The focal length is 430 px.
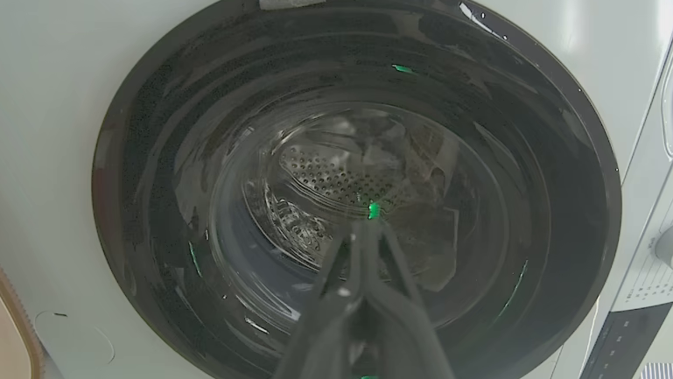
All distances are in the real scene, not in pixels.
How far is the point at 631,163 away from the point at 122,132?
46.9 cm

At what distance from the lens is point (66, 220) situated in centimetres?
50.7

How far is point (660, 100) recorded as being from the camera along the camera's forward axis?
1.137 feet

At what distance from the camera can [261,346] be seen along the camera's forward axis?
51.6 centimetres

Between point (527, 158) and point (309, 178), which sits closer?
point (527, 158)

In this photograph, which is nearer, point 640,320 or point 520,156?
point 520,156

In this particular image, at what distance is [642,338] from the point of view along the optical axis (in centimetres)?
51.1

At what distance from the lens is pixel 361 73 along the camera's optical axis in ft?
1.192

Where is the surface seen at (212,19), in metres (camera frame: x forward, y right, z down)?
(0.349, -0.096, -0.133)

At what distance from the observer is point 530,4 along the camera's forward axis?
0.326 metres

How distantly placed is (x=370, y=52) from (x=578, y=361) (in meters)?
0.481

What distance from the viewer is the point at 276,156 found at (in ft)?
1.506

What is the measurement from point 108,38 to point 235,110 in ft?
0.420

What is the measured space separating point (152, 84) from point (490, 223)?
33.7cm

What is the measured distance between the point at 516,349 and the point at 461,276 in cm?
10.1

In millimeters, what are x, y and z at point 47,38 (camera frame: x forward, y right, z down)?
(409, -260, -137)

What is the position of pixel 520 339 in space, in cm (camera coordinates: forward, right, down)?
(45.0, 20.2, 16.4)

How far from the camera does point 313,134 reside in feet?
1.436

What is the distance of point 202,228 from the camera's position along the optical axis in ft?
1.555

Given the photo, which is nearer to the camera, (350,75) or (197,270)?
(350,75)

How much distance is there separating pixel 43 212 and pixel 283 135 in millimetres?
298
